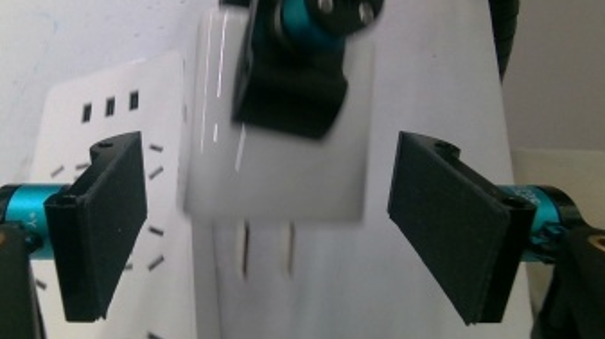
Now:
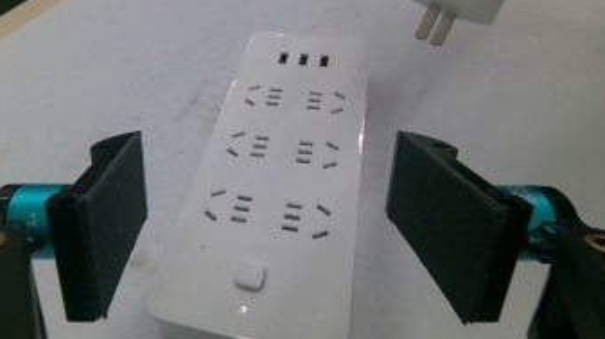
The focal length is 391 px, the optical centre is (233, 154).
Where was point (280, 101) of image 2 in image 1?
hidden
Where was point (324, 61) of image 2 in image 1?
[134, 101]
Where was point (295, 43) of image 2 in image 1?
[99, 85]
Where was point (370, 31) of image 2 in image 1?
[199, 20]
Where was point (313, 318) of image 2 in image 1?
out of view
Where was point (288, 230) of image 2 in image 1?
out of view
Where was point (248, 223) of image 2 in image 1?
out of view
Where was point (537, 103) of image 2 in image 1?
[395, 55]
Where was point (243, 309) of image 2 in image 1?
out of view
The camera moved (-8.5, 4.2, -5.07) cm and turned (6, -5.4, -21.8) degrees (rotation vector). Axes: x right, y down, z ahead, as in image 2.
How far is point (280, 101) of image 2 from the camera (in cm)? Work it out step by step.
Match in image 1: hidden, so can't triangulate
Estimated depth ≈ 24.4 cm
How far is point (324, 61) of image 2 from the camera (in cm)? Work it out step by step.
Match in image 1: (134, 101)
Lens distortion: small
With the camera's turn undone = (134, 101) rotated by (-6, 5.4, 21.8) degrees = (191, 117)
Shift in x = 191 - 324 = -133 px
Pixels from centre = 191 - 233 = -42 px
Depth = (focal length · move right - pixels from centre · move ahead) / shift = (391 · (-8.5) - (-42) · (-5.07)) / (-133) = (-3323.5 - 212.94) / (-133) = -3536.44 / (-133) = 26.6 cm
